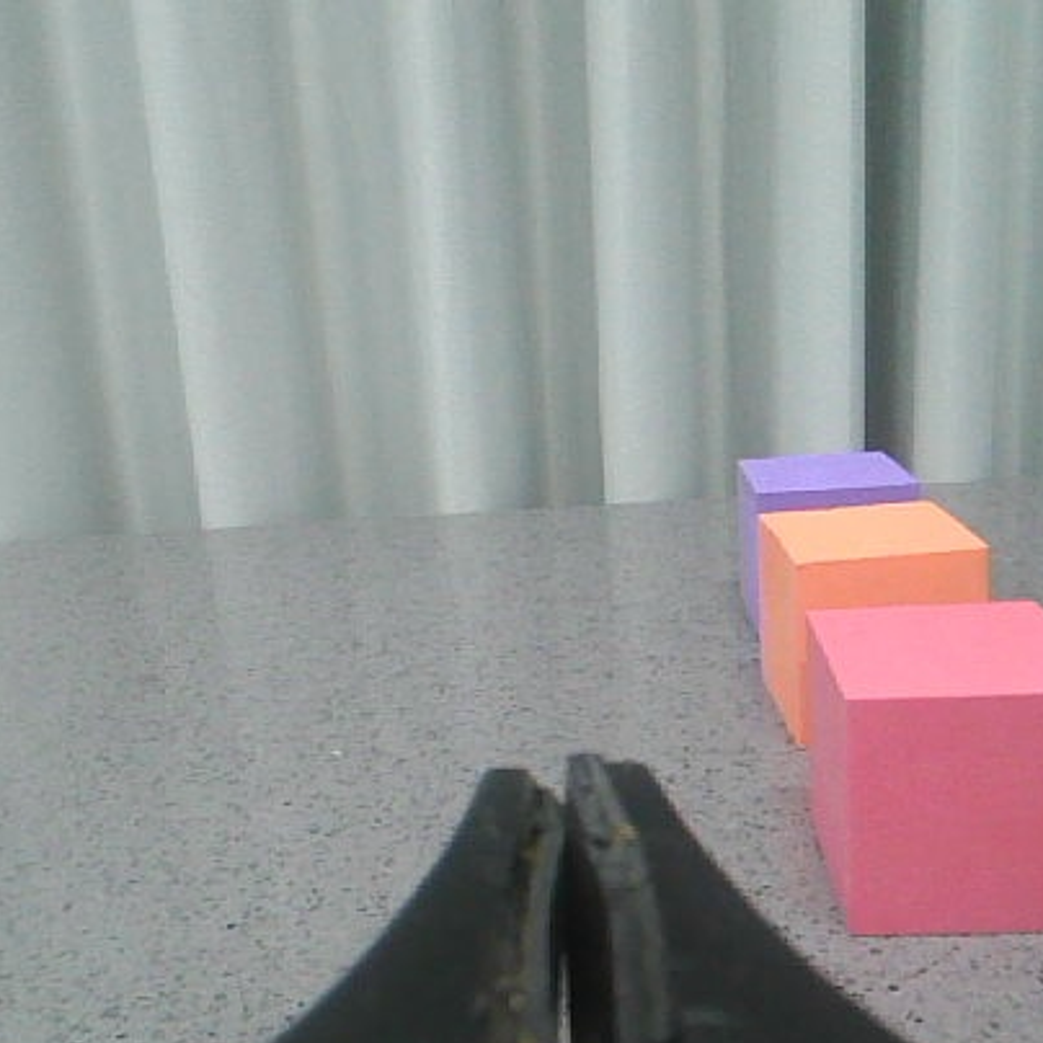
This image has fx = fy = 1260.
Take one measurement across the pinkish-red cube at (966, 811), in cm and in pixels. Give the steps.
Actual size ~ 8.1 cm
Edges: (962, 605), (969, 930)
Size in pixels = sqrt((969 - 962)**2 + (930 - 605)**2) = 325 px
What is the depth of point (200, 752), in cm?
42.3
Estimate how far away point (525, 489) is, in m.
0.735
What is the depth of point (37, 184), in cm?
68.7
